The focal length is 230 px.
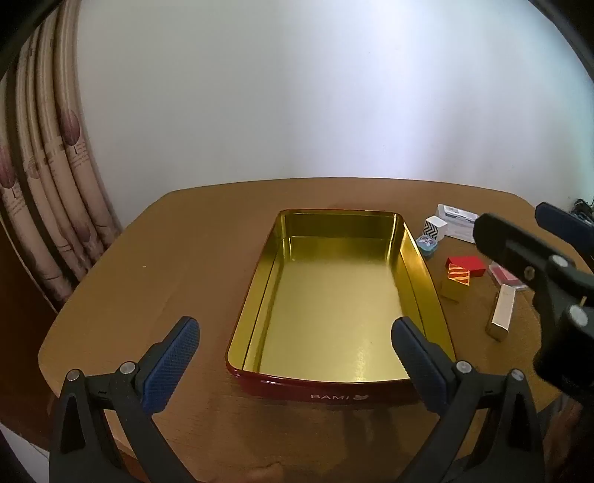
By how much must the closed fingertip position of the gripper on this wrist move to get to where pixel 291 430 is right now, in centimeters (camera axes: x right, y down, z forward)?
(-0.4, 10.8, 1.5)

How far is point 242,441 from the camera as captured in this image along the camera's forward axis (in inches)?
5.41

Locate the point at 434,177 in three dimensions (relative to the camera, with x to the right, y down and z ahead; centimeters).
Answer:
(38.3, -20.9, 53.0)

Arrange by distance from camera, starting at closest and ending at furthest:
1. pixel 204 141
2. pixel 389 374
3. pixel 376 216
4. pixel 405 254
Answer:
pixel 389 374, pixel 405 254, pixel 376 216, pixel 204 141

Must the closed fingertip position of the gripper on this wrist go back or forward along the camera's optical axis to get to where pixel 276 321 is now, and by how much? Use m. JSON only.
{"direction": "forward", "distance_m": 0.103}

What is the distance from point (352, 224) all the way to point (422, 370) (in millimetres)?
263

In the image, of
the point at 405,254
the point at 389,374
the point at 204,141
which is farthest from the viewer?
the point at 204,141

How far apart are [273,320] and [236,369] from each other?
0.095 meters

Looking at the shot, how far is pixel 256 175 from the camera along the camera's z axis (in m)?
0.574

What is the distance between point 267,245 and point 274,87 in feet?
1.335

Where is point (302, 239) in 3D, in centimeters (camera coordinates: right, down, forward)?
(1.0, -2.0, 33.8)

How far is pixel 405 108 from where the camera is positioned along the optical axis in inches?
16.99

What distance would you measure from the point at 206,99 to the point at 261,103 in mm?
142

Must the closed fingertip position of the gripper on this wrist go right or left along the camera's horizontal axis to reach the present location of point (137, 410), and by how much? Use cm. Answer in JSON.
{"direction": "left", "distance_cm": 4.5}

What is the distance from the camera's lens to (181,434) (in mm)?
137

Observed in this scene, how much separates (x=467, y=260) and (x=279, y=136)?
47.8 centimetres

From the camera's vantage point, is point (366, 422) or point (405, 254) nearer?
point (366, 422)

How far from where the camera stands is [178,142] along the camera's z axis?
0.518 m

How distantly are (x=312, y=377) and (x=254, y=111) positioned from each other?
54.4 centimetres

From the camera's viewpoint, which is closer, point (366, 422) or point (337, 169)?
point (366, 422)

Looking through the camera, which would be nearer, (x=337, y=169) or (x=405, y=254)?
(x=405, y=254)

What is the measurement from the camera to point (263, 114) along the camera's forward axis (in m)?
0.475

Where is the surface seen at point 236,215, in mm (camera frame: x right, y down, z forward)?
(-116, -72, 432)

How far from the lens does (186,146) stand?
52.6 cm

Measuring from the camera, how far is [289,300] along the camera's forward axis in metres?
0.254

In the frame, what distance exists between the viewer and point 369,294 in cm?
25.2

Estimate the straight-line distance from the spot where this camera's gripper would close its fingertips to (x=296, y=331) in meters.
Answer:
0.101
